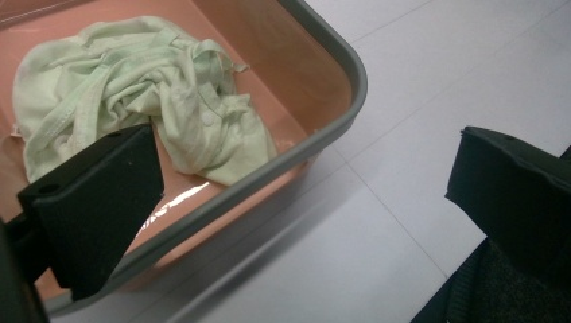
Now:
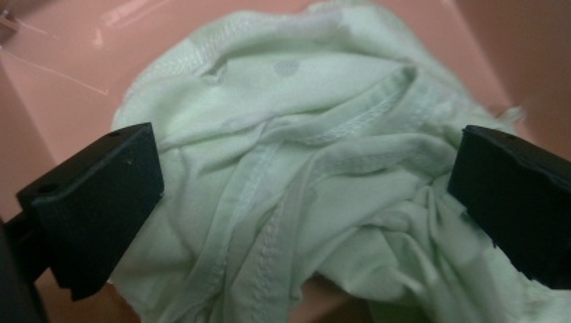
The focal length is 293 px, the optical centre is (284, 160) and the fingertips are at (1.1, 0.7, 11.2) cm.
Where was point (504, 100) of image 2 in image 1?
[242, 61]
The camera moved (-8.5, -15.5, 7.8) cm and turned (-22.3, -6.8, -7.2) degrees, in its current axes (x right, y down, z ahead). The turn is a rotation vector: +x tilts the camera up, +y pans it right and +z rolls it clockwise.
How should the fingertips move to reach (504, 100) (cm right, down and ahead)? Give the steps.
In image 1: (242, 61)
Lens distortion: small
Without the rotation = (242, 61) rotated by (22.3, 6.8, 7.2) degrees = (296, -96)
Shift in x = 296 - 504 = -208 px
Pixels from centre = 296 - 284 = 12 px
Depth = (focal length × move right - pixels from centre × move ahead) / shift = (293 × (-8.5) - 12 × 7.8) / (-208) = (-2490.5 - 93.6) / (-208) = -2584.1 / (-208) = 12.4 cm
Right of the camera ≈ 9.5 cm
Down from the camera ≈ -2.6 cm
Offset = (right, down, depth) - fingertips = (9.5, -2.6, 12.4) - (1.1, 0.7, 11.2) = (8.4, -3.3, 1.2) cm
Would closing now pinch that exact spot? no
